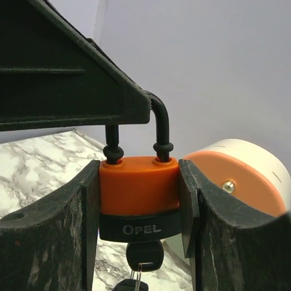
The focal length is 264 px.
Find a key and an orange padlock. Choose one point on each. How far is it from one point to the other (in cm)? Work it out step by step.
Key: pixel (144, 256), depth ≈ 14.6 cm
Orange padlock: pixel (139, 194), depth ≈ 13.1 cm
Difference in the image plane ≈ 3.9 cm
Depth difference = 14.6 − 13.1 = 1.5 cm
Distance = √(difference in the image plane² + depth difference²) = √(3.9² + 1.5²) = 4.2 cm
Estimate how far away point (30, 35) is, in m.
0.109
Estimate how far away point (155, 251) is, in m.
0.146
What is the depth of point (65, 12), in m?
0.726
